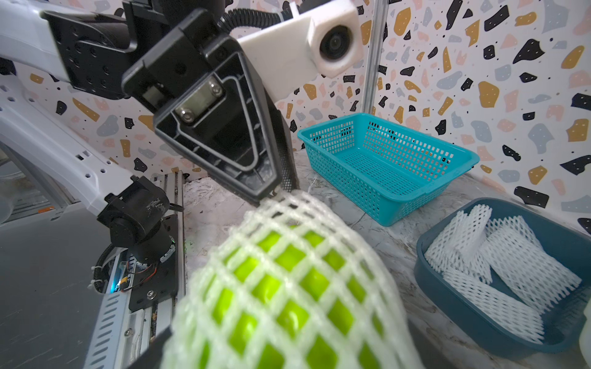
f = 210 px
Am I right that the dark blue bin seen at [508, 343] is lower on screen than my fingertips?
Yes
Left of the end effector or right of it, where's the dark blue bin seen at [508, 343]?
Right
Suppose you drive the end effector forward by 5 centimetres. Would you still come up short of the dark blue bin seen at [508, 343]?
Yes
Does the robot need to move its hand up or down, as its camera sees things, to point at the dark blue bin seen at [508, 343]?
Down
